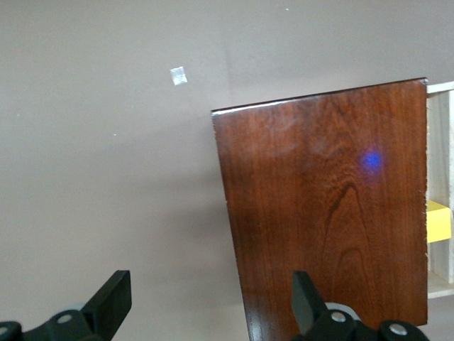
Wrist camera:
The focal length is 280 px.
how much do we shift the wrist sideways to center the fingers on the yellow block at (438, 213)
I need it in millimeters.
right 315 mm

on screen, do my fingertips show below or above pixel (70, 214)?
below

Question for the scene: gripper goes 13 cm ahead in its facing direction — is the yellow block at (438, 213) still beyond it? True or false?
true

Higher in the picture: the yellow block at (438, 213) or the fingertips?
the yellow block at (438, 213)

